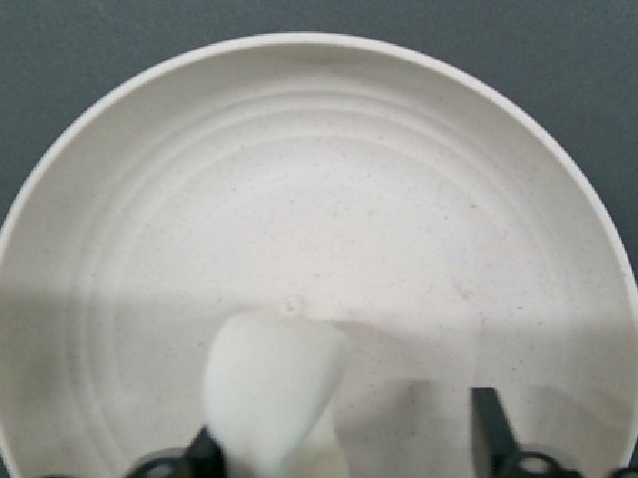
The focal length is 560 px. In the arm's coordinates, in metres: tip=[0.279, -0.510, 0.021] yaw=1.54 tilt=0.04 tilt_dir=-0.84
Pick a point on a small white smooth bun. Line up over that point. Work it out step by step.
Small white smooth bun: pixel (273, 428)
Where the gripper would land: (370, 400)
Error right in the picture ≈ -0.018 m
Error up in the picture ≈ 0.020 m (as if seen from straight overhead; perspective puts the point's pixel below the landing spot)
Picture right, in the arm's axes = (cos(yaw), sin(yaw)) = (cos(1.54), sin(1.54)) = (0.031, 1.000)
Picture up, in the arm's axes = (-sin(yaw), cos(yaw)) = (-1.000, 0.031)
Move = error right × picture right + error up × picture up = -0.018 × (0.031, 1.000) + 0.020 × (-1.000, 0.031) = (-0.021, -0.017) m
Target = tip + move = (0.279, -0.510) + (-0.021, -0.017) = (0.258, -0.527) m
Distance to move = √((-0.021)² + (-0.017)²) = 0.027 m
Already lined up (within 0.02 m)? 0.027 ≥ 0.02, so no
